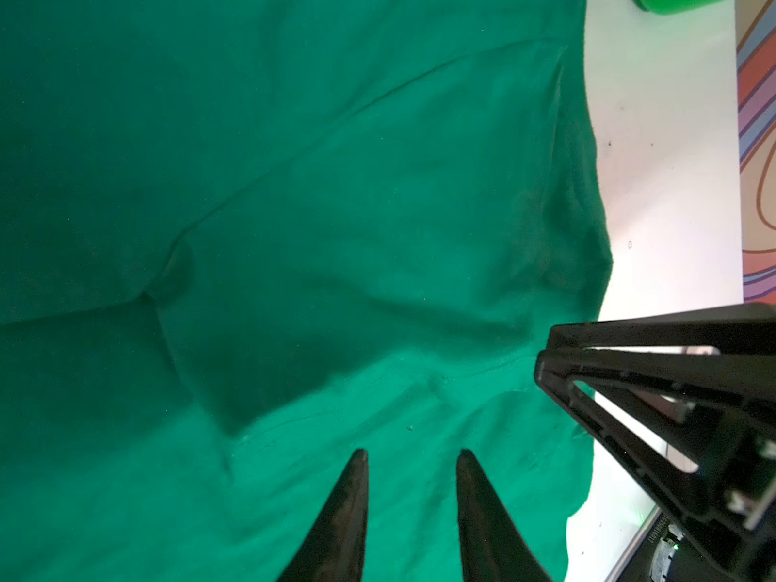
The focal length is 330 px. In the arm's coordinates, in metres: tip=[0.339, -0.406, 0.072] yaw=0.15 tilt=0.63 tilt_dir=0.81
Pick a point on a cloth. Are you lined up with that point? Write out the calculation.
Cloth: pixel (275, 235)
Spot straight below the gripper: (345, 403)
Error right in the image ≈ -0.025 m
Error up in the image ≈ 0.066 m
Image right, in the arm's axes = (cos(yaw), sin(yaw)) = (cos(0.15), sin(0.15)) = (0.989, 0.149)
Image up, in the arm's axes = (-sin(yaw), cos(yaw)) = (-0.149, 0.989)
Move = error right × image right + error up × image up = -0.025 × (0.989, 0.149) + 0.066 × (-0.149, 0.989) = (-0.035, 0.062) m
New position = tip + move = (0.339, -0.406) + (-0.035, 0.062) = (0.304, -0.344) m
Distance to move = √((-0.035)² + 0.062²) = 0.071 m
Lined up (within 0.02 m)? 0.071 ≥ 0.02, so no
